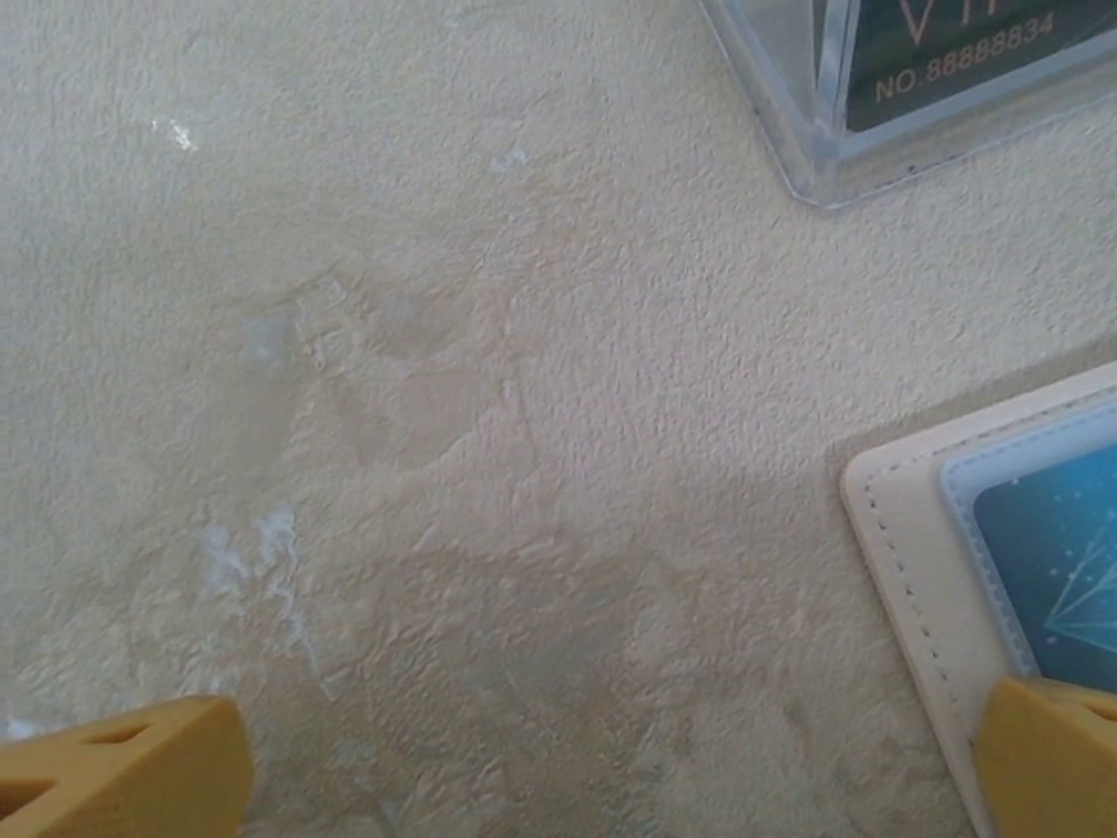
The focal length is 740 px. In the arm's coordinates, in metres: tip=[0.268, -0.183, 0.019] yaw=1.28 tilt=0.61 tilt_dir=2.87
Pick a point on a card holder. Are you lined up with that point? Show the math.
Card holder: at (911, 569)
Where the gripper would land if it went straight down: (606, 711)
Offset right in the picture ≈ 0.040 m
Offset up in the picture ≈ 0.018 m
Picture right, in the arm's axes = (cos(yaw), sin(yaw)) = (cos(1.28), sin(1.28)) = (0.287, 0.958)
Picture up, in the arm's axes = (-sin(yaw), cos(yaw)) = (-0.958, 0.287)
Move = offset right · picture right + offset up · picture up = 0.040 · (0.287, 0.958) + 0.018 · (-0.958, 0.287) = (-0.006, 0.043) m
Goal = tip + move = (0.268, -0.183) + (-0.006, 0.043) = (0.262, -0.140) m
Distance to move = √((-0.006)² + 0.043²) = 0.043 m
Lined up (within 0.02 m)? 0.043 ≥ 0.02, so no
